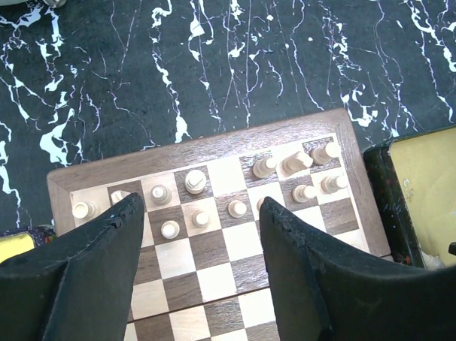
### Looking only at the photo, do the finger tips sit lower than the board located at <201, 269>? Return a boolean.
False.

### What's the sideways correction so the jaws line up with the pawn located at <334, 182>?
About 11.4 cm to the right.

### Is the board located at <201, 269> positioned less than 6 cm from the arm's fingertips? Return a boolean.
False

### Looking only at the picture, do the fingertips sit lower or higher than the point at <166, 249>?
In the picture, the fingertips appear higher than the point at <166, 249>.

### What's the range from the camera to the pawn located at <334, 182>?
28.1 cm, roughly.

